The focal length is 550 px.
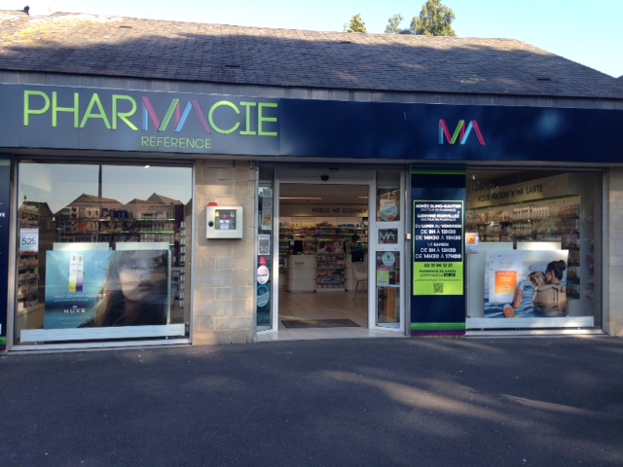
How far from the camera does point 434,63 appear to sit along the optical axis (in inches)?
408

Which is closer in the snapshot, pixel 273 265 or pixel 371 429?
pixel 371 429

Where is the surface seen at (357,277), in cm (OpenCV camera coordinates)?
(116, 111, 1387)

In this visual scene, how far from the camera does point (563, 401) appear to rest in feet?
17.8

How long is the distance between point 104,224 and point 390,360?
14.7ft

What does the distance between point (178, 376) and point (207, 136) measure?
3112mm

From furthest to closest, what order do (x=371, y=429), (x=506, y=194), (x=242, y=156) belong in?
(x=506, y=194)
(x=242, y=156)
(x=371, y=429)

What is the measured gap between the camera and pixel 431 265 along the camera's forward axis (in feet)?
27.7

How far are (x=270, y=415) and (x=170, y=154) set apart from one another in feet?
13.1

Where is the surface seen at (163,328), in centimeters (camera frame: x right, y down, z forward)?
(-214, 137, 795)

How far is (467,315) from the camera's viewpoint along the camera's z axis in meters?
8.77

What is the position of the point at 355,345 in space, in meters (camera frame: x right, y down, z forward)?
(0.63, 1.60, 7.87)

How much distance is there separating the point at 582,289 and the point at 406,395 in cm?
498

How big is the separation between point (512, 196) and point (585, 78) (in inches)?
106

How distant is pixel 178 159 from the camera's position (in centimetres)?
787

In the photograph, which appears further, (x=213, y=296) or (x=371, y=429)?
(x=213, y=296)

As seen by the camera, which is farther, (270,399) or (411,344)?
(411,344)

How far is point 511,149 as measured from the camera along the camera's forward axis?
26.5ft

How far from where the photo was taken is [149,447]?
14.0 feet

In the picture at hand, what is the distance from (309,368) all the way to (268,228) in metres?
2.73

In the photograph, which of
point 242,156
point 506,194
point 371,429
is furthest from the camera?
point 506,194

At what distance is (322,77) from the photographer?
8.62 metres

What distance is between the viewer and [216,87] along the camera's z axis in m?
7.58
